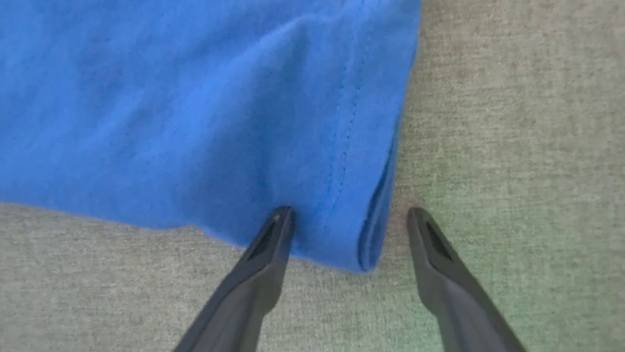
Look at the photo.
In terms of distance to the camera, between the spot at column 255, row 320 and the spot at column 110, row 117 the larger belongs to the spot at column 110, row 117.
The distance between the camera and the spot at column 401, row 211 comes out to 10 centimeters.
The spot at column 555, row 34 has a depth from the camera of 9 centimeters.
From the lens, the spot at column 68, row 83 is about 11 centimeters away.
